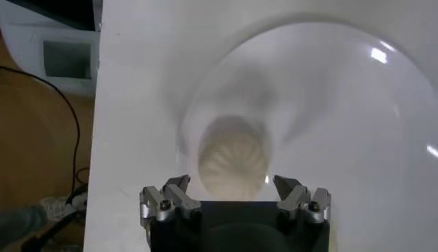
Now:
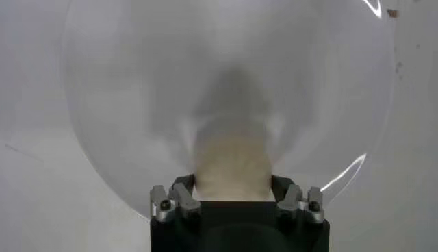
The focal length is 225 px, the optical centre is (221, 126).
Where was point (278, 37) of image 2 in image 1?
[348, 127]
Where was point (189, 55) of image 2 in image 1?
[274, 135]
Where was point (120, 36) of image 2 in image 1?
[223, 117]
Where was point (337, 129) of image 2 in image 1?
[394, 210]
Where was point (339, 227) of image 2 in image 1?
out of view
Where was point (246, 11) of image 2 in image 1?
[324, 105]
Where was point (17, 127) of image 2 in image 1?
[130, 176]
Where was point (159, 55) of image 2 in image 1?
[250, 133]
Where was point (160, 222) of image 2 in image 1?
on the gripper
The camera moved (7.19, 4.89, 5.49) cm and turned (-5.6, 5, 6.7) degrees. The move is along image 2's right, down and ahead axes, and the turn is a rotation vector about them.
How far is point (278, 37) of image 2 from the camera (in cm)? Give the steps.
Same point in image 1: (348, 127)
Lens distortion: small
Corrected for the turn = (348, 127) rotated by (5.6, -5, -6.7) degrees = (322, 92)
Disparity in y = 92 − 37 = 55 px
Pixels from centre = 92 − 126 = -34 px
Depth = (focal length × move down − pixels from centre × move ahead) ÷ disparity = (225 × 4.89 − (-34) × 5.49) ÷ 55 = (1100.25 − (-186.66)) ÷ 55 = 1286.91 ÷ 55 = 23.4 cm
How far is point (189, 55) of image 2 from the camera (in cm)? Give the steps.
Same point in image 1: (274, 135)
Lens distortion: small
Corrected for the turn = (274, 135) rotated by (5.6, -5, -6.7) degrees = (253, 108)
Disparity in x = 253 − 189 = 64 px
Pixels from centre = 253 − 221 = 32 px
Depth = (focal length × move right − pixels from centre × move ahead) ÷ disparity = (225 × 7.19 − 32 × 5.49) ÷ 64 = (1617.75 − 175.68) ÷ 64 = 1442.07 ÷ 64 = 22.5 cm
